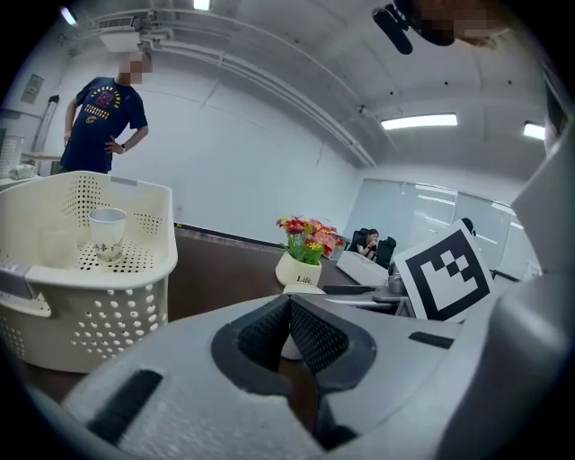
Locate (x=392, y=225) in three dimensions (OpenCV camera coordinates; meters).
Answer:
(2.130, -0.078, 2.357)

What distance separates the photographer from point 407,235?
6.780 feet

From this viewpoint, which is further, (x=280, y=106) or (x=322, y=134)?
(x=322, y=134)

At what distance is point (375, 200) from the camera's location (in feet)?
9.048

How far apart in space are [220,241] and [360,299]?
2398mm

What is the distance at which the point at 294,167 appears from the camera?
2536 mm

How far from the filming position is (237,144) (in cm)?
197.7

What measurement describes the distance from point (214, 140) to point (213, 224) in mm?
1417

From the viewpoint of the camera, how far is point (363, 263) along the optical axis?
536mm

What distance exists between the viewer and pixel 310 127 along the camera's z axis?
7.904ft

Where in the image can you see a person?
(100, 118)

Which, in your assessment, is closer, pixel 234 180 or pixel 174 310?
pixel 174 310

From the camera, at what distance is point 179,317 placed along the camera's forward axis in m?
0.146

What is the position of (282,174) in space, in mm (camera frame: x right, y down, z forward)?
(-94, -1058, 2487)

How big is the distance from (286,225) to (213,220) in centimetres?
229.3

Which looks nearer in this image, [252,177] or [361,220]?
[252,177]

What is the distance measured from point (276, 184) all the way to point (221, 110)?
5.386 ft

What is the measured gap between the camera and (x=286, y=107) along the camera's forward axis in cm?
208.2
